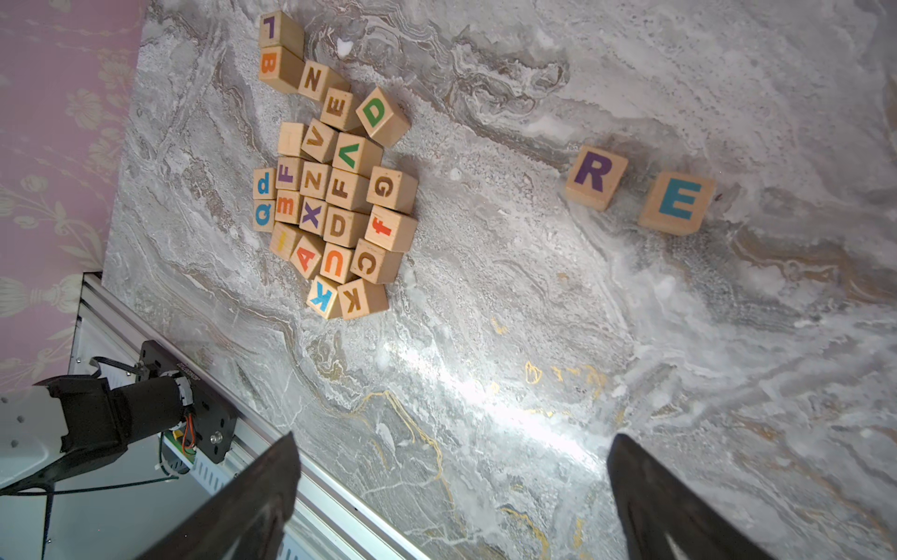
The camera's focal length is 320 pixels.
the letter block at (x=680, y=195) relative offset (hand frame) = right: 0.14 meters, up: 0.04 meters and forward: 0.13 meters
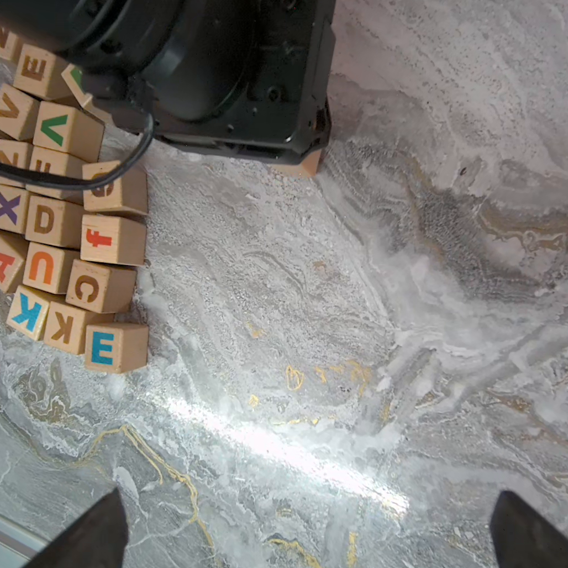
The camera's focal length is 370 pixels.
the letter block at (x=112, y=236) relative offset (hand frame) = left: 0.13 meters, up: 0.01 meters and forward: 0.18 meters
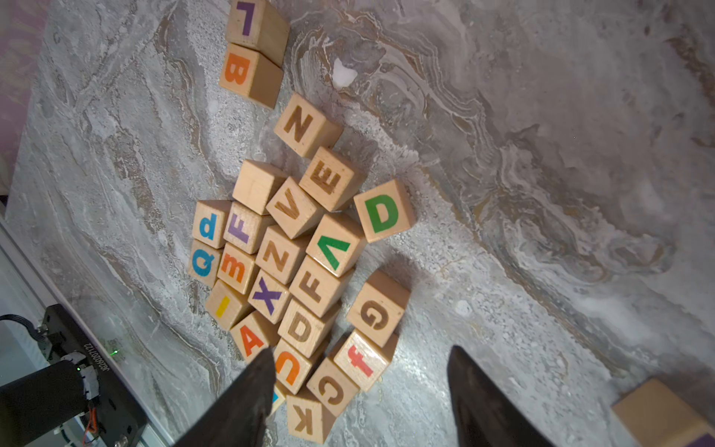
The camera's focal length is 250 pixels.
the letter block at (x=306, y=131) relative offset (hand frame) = left: 0.03 meters, up: 0.06 meters and forward: 0.11 meters
